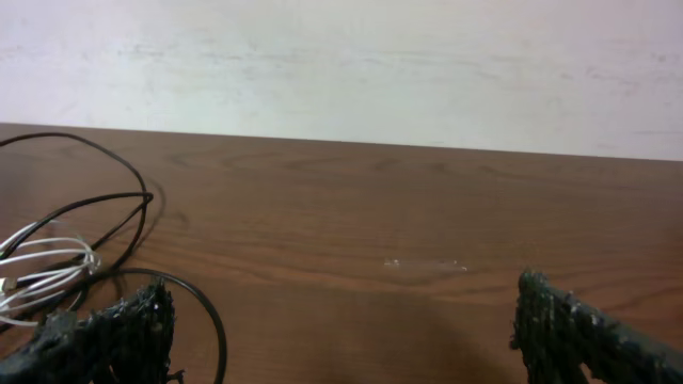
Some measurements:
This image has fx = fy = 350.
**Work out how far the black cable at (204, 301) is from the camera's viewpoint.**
0.312 metres, roughly.

